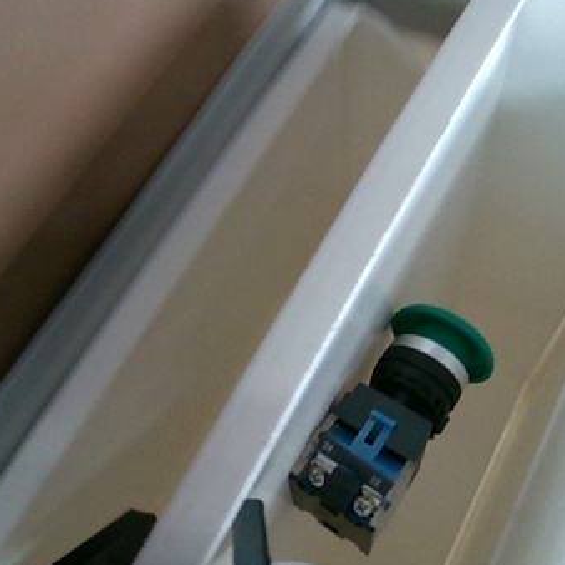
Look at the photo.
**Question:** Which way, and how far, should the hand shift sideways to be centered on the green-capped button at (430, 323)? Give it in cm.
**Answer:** For the green-capped button at (430, 323): 8.0 cm to the right.

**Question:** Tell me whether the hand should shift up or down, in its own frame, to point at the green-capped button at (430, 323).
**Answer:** In the tool frame, the vertical direction toward the green-capped button at (430, 323) is up.

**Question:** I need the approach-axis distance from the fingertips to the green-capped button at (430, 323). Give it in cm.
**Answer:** That'd be 6.5 cm.

